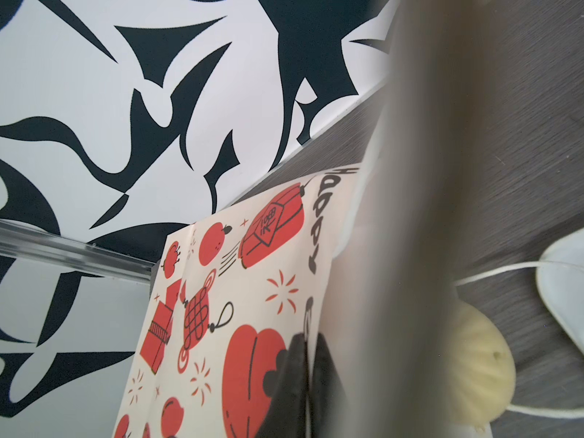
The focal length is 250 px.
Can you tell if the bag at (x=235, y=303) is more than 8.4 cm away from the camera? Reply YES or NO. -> YES
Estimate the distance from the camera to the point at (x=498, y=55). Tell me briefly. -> 25.8 cm, roughly.
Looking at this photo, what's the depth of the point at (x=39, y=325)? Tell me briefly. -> Estimated at 39.4 cm.
